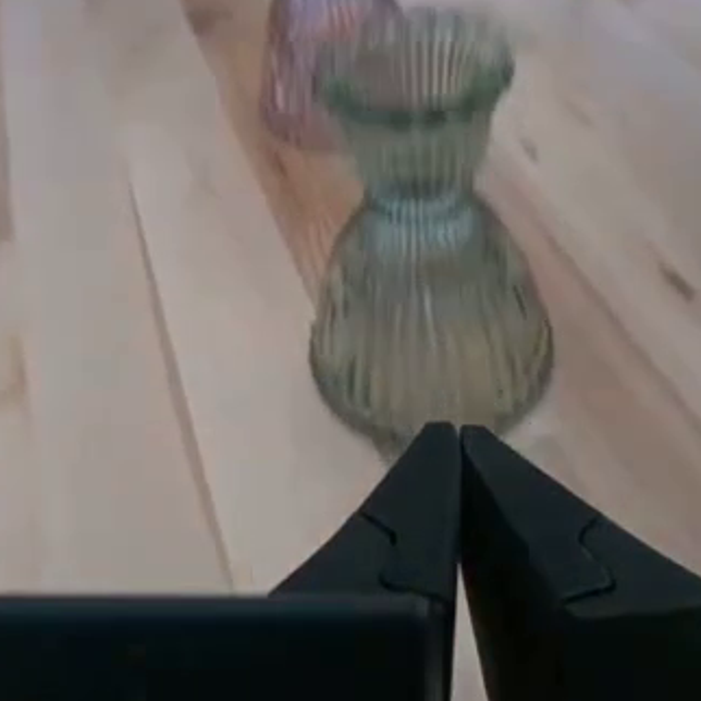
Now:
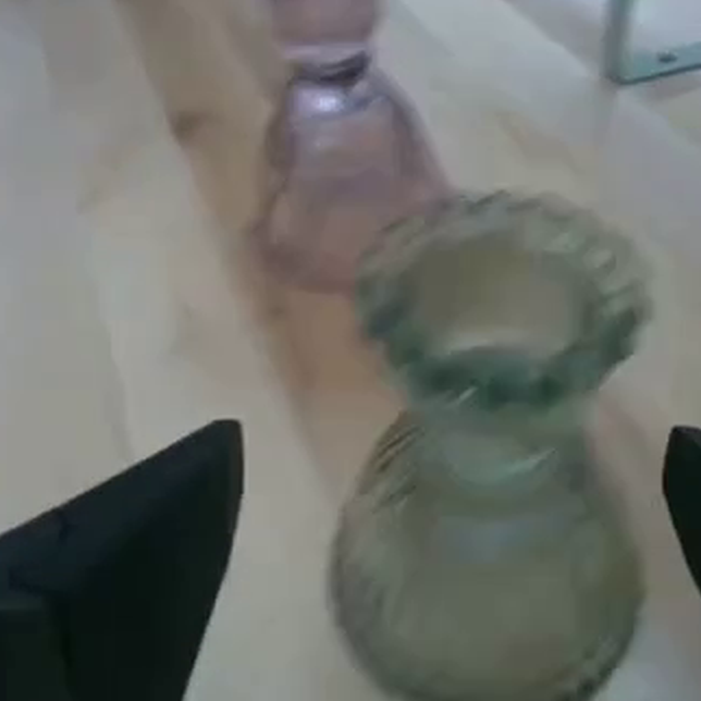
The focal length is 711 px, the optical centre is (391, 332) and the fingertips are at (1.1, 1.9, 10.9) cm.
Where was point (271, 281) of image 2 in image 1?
[272, 139]
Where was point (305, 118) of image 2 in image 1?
out of view
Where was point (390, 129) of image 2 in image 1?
[374, 9]
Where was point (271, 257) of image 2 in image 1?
[272, 121]
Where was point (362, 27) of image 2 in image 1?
out of view
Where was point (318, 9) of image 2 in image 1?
out of view
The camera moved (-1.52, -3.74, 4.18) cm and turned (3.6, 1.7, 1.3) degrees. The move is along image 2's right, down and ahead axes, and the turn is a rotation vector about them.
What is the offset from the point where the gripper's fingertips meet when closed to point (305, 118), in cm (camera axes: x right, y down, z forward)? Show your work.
Match in image 1: out of view, so can't triangulate
Depth by eye: about 20.7 cm
Right of the camera = (x - centre x) * depth / focal length = (305 - 391) * 20.7 / 711 = -2.5 cm
Down from the camera = (y - centre y) * depth / focal length = (118 - 332) * 20.7 / 711 = -6.2 cm
From the fingertips = (right, down, depth) - fingertips = (-2.5, -6.2, 20.7) - (1.1, 1.9, 10.9) = (-3.6, -8.1, 9.8) cm
Would closing now pinch that exact spot? no
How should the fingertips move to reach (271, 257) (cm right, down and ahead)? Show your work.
Match in image 1: (272, 121)
Lens distortion: small
Without the rotation = (272, 121) rotated by (-3.6, -1.7, -1.3) degrees = (248, 171)
Disparity in y = 171 - 257 = -86 px
Pixels from centre = 171 - 332 = -161 px
Depth = (focal length * move down - pixels from centre * move ahead) / disparity = (711 * (-3.74) - (-161) * 4.18) / (-86) = (-2659.14 - (-672.98)) / (-86) = -1986.16 / (-86) = 23.1 cm
Right of the camera = (x - centre x) * depth / focal length = (271 - 391) * 23.1 / 711 = -3.9 cm
Down from the camera = (y - centre y) * depth / focal length = (257 - 332) * 23.1 / 711 = -2.4 cm
From the fingertips = (right, down, depth) - fingertips = (-3.9, -2.4, 23.1) - (1.1, 1.9, 10.9) = (-5.0, -4.3, 12.2) cm
Would closing now pinch that exact spot? no
